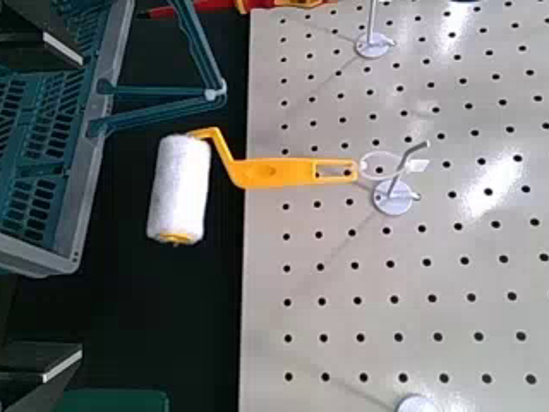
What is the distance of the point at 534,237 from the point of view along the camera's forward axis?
29.7 cm

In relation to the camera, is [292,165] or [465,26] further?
[465,26]

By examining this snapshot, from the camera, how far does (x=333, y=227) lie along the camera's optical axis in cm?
32.9

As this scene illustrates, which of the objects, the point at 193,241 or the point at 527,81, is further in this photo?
the point at 527,81

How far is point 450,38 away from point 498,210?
0.187 meters

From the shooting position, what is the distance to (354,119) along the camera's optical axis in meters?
0.365

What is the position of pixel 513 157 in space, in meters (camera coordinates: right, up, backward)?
(0.206, 0.042, -0.324)

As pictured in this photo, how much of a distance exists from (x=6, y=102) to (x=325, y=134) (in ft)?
1.011

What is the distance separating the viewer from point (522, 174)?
31.6cm

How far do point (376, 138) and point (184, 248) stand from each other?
0.699 feet

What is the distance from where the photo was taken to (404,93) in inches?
14.37

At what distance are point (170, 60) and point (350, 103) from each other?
239 millimetres

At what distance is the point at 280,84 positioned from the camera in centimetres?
39.7

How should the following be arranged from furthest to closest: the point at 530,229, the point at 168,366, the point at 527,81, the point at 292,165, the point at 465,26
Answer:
the point at 465,26 > the point at 527,81 > the point at 168,366 > the point at 530,229 > the point at 292,165

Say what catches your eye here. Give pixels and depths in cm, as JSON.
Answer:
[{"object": "roller", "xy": [184, 186], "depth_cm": 27.8}, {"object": "crate", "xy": [19, 146], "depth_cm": 31.9}]

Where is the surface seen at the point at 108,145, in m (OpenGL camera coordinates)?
(-0.194, 0.071, -0.427)

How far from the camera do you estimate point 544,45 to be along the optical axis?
0.356 m

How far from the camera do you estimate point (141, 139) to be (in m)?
0.422
